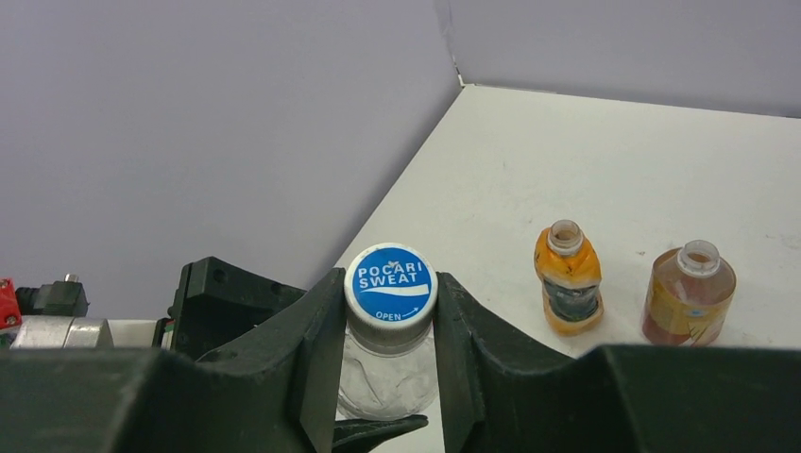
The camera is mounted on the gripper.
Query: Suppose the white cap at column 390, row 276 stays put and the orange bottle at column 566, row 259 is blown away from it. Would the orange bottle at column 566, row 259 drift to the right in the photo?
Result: yes
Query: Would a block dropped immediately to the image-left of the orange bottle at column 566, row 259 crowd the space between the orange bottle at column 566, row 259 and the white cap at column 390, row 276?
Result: yes
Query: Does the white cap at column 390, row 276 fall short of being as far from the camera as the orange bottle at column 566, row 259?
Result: yes
